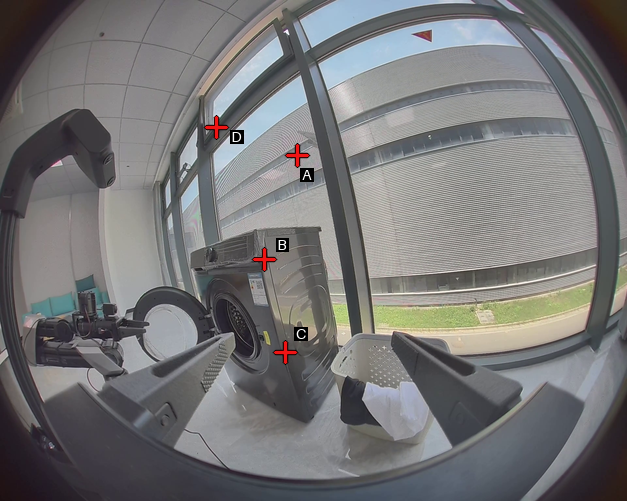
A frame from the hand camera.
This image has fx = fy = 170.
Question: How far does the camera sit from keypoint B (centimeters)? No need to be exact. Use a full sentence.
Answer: The estimated depth of keypoint B from the camera is 51 cm.

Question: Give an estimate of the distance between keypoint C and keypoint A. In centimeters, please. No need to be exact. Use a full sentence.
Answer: Taking depth into account, keypoint C and keypoint A are 111 cm apart.

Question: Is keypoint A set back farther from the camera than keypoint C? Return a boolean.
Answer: true

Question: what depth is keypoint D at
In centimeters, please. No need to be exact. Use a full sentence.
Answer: Seen from the camera, keypoint D lies at a depth of 144 cm.

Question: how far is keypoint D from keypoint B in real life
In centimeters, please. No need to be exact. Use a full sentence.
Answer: In the real scene, keypoint B and keypoint D are separated by 189 cm, point to point.

